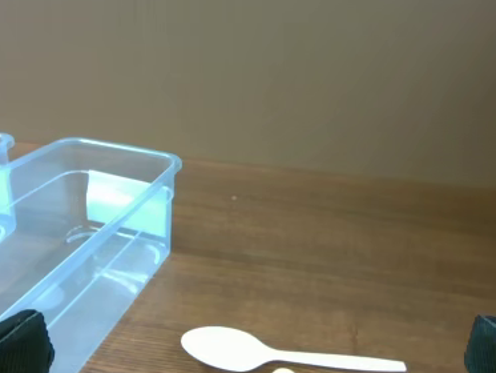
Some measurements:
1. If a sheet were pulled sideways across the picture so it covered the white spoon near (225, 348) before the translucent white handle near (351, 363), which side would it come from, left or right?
left
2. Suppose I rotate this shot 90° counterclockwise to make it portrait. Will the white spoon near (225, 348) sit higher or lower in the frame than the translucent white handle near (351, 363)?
lower
